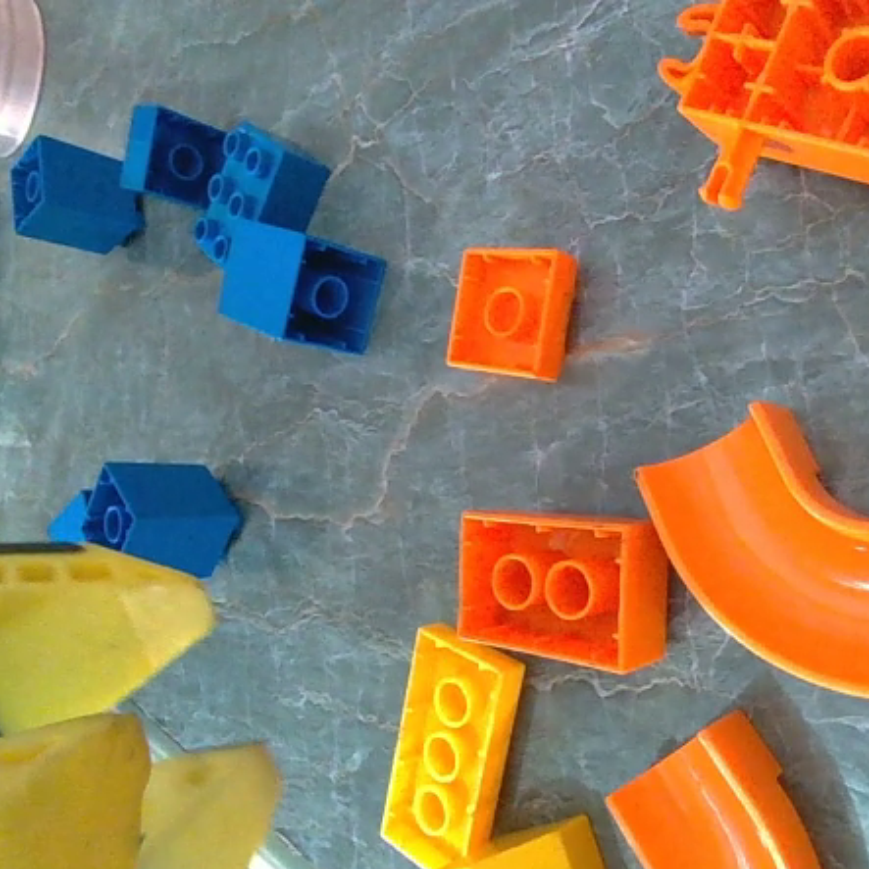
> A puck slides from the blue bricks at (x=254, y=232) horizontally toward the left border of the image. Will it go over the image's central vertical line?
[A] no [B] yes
A
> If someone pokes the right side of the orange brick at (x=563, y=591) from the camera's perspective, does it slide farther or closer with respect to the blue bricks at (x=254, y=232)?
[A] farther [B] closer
B
